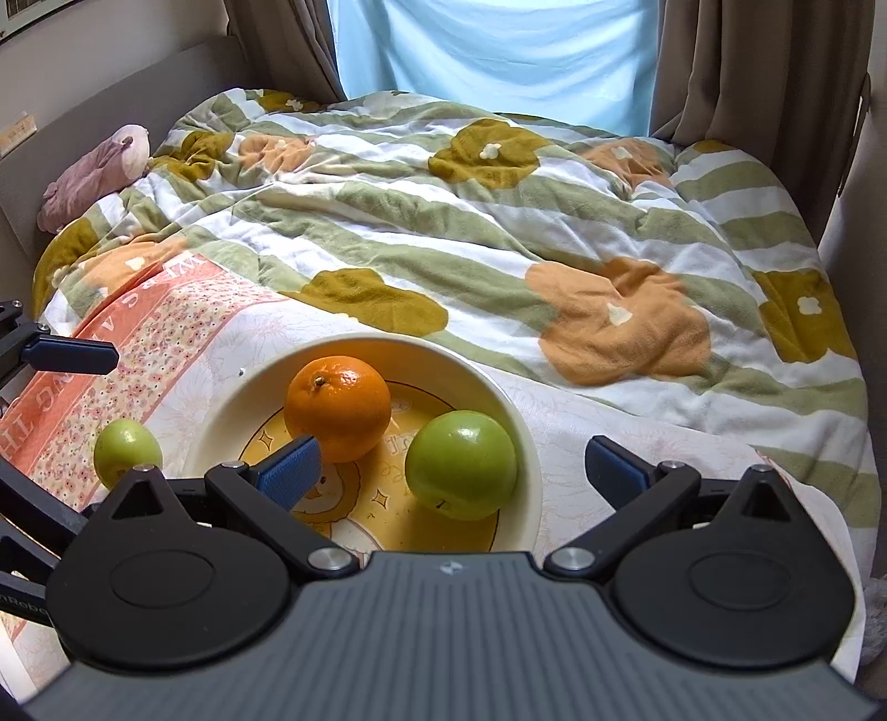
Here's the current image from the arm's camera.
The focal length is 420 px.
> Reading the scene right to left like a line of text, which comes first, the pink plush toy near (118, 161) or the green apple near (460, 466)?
the green apple
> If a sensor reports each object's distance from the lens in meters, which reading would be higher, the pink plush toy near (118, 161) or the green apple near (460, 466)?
the pink plush toy
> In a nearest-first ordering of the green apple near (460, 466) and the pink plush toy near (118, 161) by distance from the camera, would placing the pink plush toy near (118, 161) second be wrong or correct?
correct
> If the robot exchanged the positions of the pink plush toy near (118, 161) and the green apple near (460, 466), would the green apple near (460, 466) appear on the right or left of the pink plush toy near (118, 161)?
left
